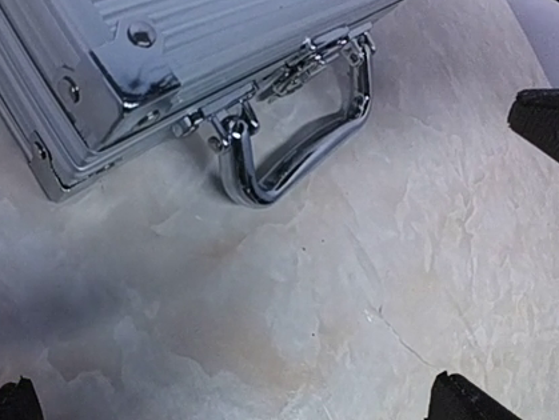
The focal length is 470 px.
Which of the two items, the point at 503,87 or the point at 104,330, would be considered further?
the point at 503,87

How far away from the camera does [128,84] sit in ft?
0.284

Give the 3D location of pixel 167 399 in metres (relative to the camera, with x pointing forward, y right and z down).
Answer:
(0.135, -0.033, 0.059)

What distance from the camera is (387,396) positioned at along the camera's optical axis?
0.193 m

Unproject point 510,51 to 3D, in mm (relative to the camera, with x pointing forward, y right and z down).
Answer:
(455, 256, -167)

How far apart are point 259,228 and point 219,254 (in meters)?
0.021

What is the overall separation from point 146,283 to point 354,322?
0.301 feet

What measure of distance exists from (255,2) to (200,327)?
0.101m

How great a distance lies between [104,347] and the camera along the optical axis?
12.8cm

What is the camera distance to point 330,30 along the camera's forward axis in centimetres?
14.5

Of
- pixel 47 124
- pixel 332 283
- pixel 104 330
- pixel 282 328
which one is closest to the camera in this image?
pixel 47 124

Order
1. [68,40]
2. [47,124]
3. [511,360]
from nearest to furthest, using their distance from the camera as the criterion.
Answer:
[68,40] < [47,124] < [511,360]

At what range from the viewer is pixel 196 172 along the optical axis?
0.165 m

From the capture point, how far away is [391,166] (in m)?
0.240

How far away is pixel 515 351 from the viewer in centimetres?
27.6

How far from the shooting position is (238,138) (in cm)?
14.7

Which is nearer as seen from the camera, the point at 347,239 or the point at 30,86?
the point at 30,86

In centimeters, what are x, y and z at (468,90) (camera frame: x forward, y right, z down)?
(33.9, 14.9, -9.0)

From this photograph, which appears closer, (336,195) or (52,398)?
(52,398)

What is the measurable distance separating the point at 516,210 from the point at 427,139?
118 millimetres

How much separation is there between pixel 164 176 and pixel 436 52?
9.91 inches

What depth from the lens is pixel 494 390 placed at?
24.9cm

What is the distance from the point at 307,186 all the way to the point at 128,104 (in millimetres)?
119
